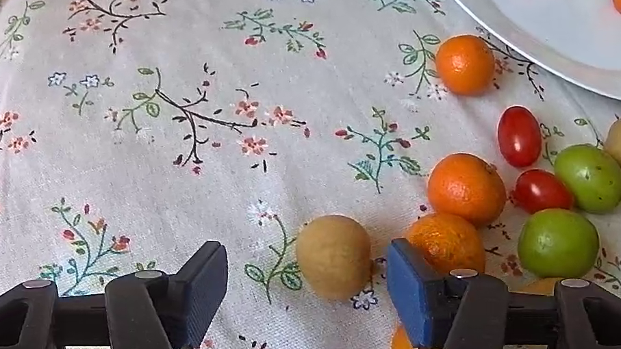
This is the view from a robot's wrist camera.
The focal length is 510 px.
**I'm curious how wide the tan round fruit at (x=335, y=256) is. I need it in millimeters. Return JSON.**
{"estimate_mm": 26}

**Tell me how far into the scene the tan round fruit at (x=335, y=256) sits, measured from the camera. I need it in millimeters. Return JSON.**
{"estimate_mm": 167}

